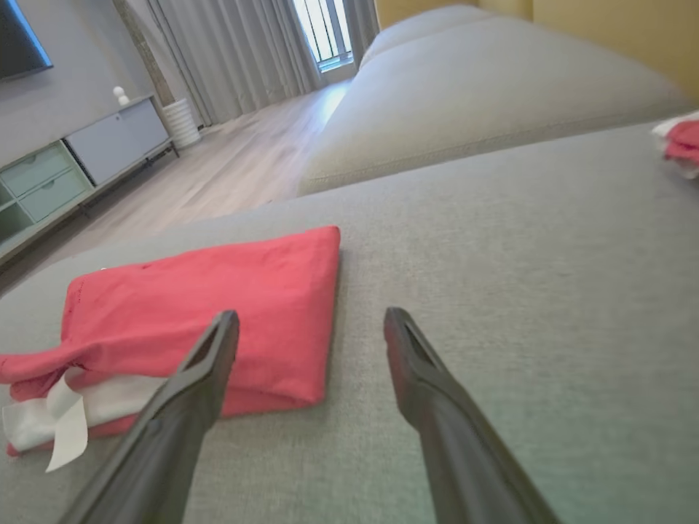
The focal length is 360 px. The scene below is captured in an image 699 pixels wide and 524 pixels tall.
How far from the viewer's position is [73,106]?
234.7cm

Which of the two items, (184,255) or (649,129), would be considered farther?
(649,129)

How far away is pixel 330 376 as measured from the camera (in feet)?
0.576

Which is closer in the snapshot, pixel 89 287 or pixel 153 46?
pixel 89 287

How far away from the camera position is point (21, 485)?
0.555 ft

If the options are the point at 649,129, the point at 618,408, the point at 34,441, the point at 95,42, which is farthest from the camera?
the point at 95,42

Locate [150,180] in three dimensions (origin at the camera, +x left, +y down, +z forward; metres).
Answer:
(1.443, -0.596, 2.496)

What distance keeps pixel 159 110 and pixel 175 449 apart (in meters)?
3.246

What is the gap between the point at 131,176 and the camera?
2.800 metres

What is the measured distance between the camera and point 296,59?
3.381 metres

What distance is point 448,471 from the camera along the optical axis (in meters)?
0.065

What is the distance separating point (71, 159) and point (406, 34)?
1.897 metres

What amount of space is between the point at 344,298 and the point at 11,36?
9.849 feet

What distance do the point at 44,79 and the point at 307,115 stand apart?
1764 millimetres

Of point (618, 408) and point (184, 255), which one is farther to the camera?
point (184, 255)

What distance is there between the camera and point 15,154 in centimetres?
192.9

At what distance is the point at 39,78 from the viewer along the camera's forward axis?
2.138m

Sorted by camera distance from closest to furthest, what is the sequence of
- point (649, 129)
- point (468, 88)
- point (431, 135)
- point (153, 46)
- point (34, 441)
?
point (34, 441) < point (649, 129) < point (431, 135) < point (468, 88) < point (153, 46)

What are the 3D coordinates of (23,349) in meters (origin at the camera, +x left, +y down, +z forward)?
(0.294, 0.078, 0.282)

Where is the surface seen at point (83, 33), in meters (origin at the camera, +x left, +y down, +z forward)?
(1.970, -1.717, 2.512)

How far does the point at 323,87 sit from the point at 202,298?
3.654 m

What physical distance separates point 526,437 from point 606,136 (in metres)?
0.299

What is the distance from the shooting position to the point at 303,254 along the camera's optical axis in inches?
8.85
